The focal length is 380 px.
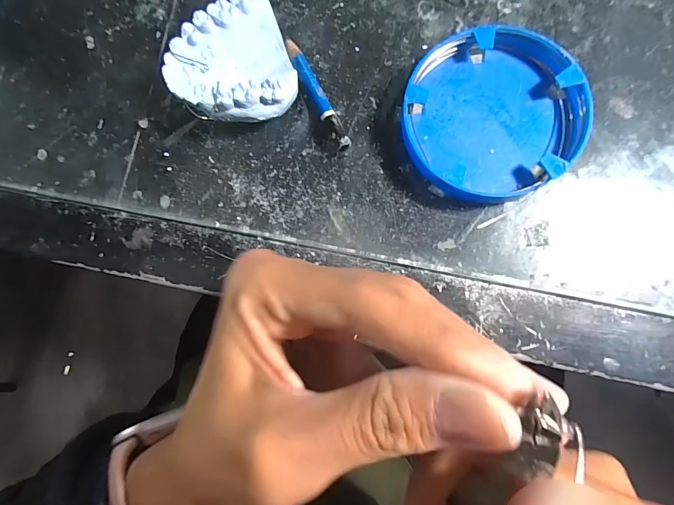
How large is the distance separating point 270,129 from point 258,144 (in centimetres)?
1.0

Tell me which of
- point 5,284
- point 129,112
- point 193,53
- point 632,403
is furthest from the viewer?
point 5,284

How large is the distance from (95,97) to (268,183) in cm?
10.8

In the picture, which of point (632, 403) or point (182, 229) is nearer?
point (182, 229)

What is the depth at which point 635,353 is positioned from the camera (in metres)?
0.173

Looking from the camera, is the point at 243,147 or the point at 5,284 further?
the point at 5,284

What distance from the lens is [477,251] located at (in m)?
0.181

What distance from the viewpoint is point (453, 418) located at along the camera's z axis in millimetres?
83

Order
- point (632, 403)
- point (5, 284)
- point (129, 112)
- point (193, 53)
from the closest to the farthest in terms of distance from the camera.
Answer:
point (193, 53), point (129, 112), point (632, 403), point (5, 284)

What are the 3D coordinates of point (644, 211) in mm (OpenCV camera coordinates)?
(139, -19, 177)

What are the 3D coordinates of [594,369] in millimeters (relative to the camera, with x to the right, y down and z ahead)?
(113, 51, 173)

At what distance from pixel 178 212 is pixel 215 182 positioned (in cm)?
2.4

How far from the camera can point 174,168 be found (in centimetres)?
19.2

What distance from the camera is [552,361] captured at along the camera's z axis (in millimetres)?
175

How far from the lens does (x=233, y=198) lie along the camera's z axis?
19.1cm

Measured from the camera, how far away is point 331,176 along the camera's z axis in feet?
0.625

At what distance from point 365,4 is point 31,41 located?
18.8 centimetres

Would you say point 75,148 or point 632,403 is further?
point 632,403

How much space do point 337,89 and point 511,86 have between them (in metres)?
0.084

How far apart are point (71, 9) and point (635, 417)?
3.691ft

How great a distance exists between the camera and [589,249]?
178 mm

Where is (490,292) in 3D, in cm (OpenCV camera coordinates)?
(7.1, 1.8, 18.0)

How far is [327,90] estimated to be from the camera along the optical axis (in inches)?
7.54
